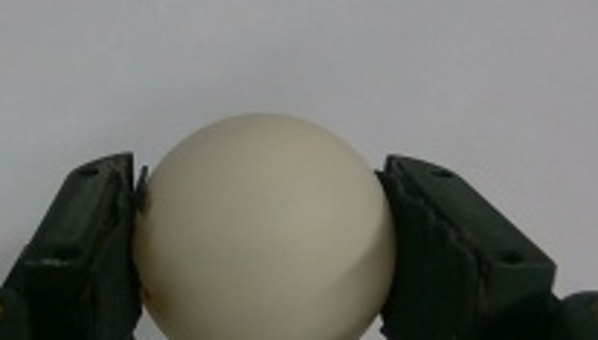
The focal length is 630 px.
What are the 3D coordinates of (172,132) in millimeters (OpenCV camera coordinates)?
(-44, -13, 213)

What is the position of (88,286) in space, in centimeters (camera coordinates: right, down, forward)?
(-2.5, 1.4, 7.1)

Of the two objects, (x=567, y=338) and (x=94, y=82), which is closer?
(x=567, y=338)

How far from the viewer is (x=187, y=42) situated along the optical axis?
9.01 inches

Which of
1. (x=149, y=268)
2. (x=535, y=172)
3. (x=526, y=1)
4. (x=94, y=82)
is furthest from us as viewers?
(x=526, y=1)

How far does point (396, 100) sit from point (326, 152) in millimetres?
151

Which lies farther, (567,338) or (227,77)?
(227,77)

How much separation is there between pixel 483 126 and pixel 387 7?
5.9 centimetres

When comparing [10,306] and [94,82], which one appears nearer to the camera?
[10,306]

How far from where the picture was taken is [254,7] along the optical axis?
0.24m

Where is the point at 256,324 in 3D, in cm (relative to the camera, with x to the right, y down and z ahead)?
(-0.6, 2.0, 8.2)

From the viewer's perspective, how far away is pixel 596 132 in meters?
0.25

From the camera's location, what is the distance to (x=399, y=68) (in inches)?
9.59

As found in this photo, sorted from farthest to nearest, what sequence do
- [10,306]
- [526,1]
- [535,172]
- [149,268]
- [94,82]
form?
1. [526,1]
2. [535,172]
3. [94,82]
4. [149,268]
5. [10,306]

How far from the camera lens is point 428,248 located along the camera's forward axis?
8.5cm

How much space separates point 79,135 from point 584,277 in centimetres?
17.6

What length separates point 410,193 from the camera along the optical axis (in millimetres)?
94

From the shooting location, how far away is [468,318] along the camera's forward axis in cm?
7.6

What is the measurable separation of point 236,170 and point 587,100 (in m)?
0.21

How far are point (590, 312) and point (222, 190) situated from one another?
4.5 cm

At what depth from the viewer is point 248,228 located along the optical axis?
0.08 meters

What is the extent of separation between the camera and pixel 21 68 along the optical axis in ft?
0.69
